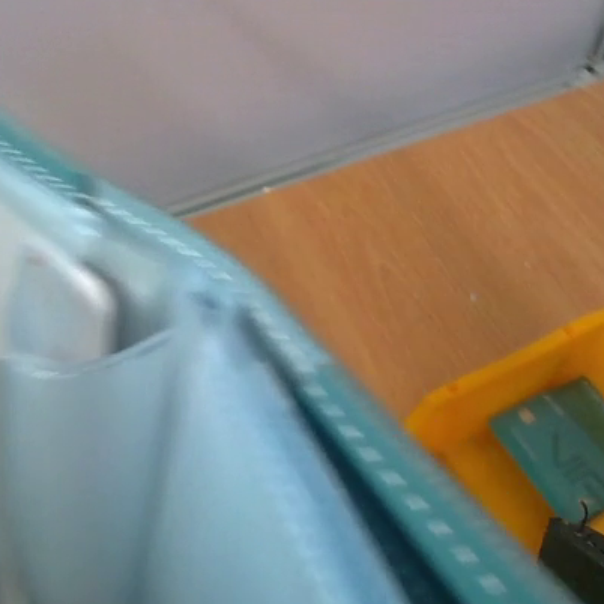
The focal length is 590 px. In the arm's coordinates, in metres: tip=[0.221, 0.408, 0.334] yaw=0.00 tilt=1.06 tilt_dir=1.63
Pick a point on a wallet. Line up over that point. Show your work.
Wallet: pixel (211, 531)
Going straight down, the gripper lands at: (265, 555)
Error right in the picture: about -0.003 m
Error up in the picture: about -0.007 m, ignoring height (the point only appears above the landing spot because of the viewpoint)
Picture right, in the arm's axes = (cos(yaw), sin(yaw)) = (cos(0.00), sin(0.00)) = (1.000, 0.000)
Picture up, in the arm's axes = (-sin(yaw), cos(yaw)) = (0.000, 1.000)
Move = error right * picture right + error up * picture up = -0.003 * (1.000, 0.000) + (-0.007) * (0.000, 1.000) = (-0.003, -0.007) m
New position = tip + move = (0.221, 0.408) + (-0.003, -0.007) = (0.218, 0.401) m
Distance to move = sqrt((-0.003)^2 + (-0.007)^2) = 0.008 m
Lined up before moving (within 0.02 m)? 0.008 < 0.02, so yes
